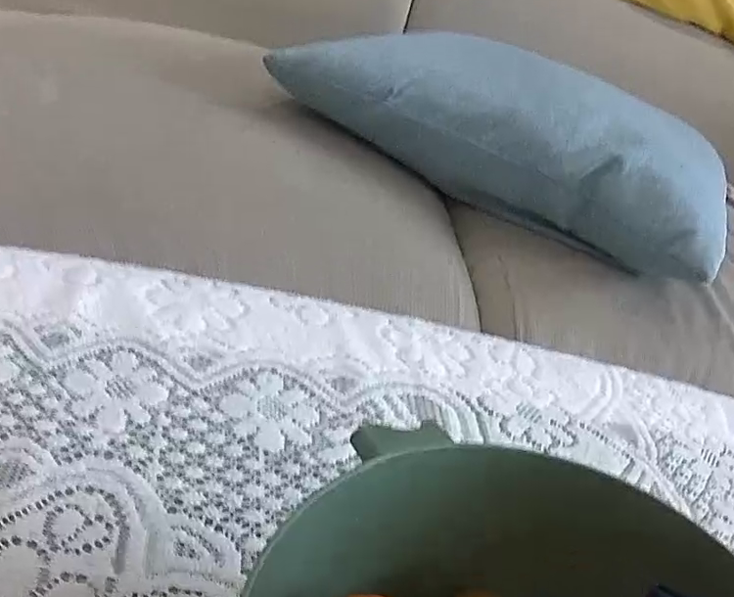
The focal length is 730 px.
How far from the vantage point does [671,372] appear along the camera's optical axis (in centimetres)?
56.0

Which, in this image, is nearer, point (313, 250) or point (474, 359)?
point (474, 359)

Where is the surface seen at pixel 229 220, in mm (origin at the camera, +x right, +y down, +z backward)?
(-96, -56, -506)

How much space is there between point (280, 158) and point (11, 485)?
40.1cm

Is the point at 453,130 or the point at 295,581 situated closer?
the point at 295,581

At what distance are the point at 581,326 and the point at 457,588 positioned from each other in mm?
356

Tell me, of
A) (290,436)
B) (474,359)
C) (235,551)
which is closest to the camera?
(235,551)

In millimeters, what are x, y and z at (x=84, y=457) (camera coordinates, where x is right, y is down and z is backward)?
(-119, 62, -286)

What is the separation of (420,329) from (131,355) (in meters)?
0.183

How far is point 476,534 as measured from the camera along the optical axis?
238 mm

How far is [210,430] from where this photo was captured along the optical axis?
0.323 m

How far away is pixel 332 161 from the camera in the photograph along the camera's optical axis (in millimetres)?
635

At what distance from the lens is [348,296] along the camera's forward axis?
0.484 m

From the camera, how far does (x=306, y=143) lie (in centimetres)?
64.6

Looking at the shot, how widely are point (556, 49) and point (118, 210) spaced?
870 millimetres

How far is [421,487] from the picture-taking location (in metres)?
0.223

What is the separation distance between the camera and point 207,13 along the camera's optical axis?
1007 mm

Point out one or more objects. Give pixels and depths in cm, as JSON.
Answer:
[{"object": "green bowl", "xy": [503, 501], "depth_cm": 23.8}]
